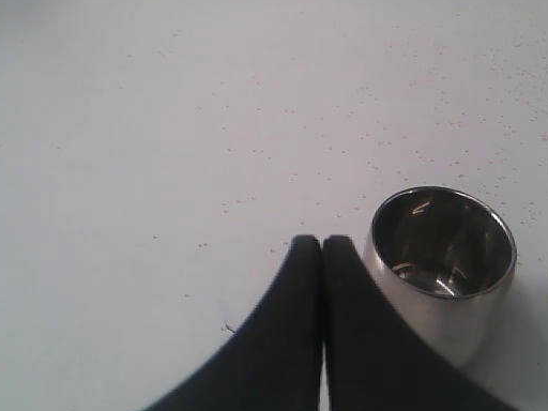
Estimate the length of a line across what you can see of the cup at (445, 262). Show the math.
True size ≈ 7.0 cm
Opposite edges: (384, 201), (493, 310)
Size in the image = √((493 − 384)² + (310 − 201)²) = 154 px
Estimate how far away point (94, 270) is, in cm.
31.3
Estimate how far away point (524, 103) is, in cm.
46.1
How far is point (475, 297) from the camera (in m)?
0.23
